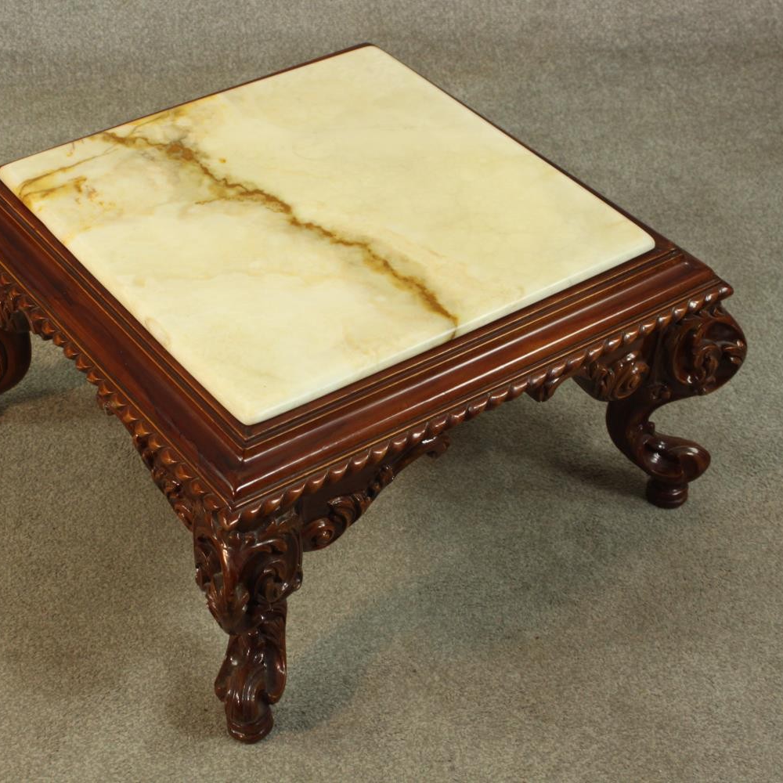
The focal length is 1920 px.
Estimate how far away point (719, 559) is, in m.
3.231
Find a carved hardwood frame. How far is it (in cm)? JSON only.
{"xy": [333, 433], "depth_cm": 267.0}
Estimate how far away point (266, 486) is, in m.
2.623
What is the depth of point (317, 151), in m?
3.060
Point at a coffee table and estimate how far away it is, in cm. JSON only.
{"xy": [315, 310], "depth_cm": 275.8}
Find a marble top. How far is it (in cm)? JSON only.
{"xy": [318, 225], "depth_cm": 290.1}
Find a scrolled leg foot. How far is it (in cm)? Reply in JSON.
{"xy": [250, 611], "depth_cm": 275.1}
